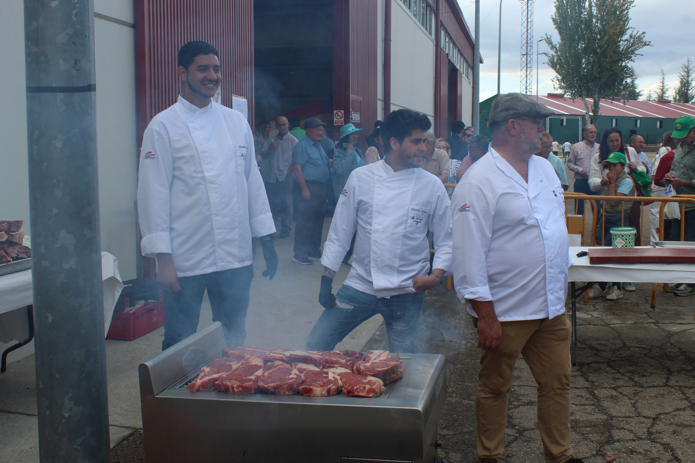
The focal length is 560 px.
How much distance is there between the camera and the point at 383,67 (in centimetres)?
1468

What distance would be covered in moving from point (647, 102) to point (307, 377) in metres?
65.5

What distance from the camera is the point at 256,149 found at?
34.9 feet

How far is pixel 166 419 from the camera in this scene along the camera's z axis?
6.91ft

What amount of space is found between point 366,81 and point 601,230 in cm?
749

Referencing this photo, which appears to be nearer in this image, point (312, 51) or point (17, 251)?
point (17, 251)

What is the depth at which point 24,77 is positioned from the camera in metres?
4.27

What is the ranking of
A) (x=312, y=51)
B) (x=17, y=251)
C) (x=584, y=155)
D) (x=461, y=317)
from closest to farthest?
(x=17, y=251), (x=461, y=317), (x=584, y=155), (x=312, y=51)

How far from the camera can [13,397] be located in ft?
12.0

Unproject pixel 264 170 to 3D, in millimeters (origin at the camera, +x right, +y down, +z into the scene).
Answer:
(-1558, -1137, 10469)

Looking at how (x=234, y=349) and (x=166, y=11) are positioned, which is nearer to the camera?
(x=234, y=349)

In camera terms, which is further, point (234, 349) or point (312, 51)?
point (312, 51)

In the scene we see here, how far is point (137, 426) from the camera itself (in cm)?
332

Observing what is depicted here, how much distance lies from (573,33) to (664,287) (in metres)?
30.1

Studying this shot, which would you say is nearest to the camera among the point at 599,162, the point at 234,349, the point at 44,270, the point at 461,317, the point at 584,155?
the point at 44,270

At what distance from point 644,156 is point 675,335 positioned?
6343 mm

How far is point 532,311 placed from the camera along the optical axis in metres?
2.60

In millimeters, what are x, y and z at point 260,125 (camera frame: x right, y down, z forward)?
(-1666, -2034, 10781)

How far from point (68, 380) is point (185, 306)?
3.69ft

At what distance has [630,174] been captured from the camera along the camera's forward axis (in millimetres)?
7492

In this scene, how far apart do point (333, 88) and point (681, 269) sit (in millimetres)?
8796

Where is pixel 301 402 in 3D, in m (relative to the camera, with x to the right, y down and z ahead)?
(-0.16, 0.61, 2.01)

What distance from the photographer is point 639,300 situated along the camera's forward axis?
20.2ft
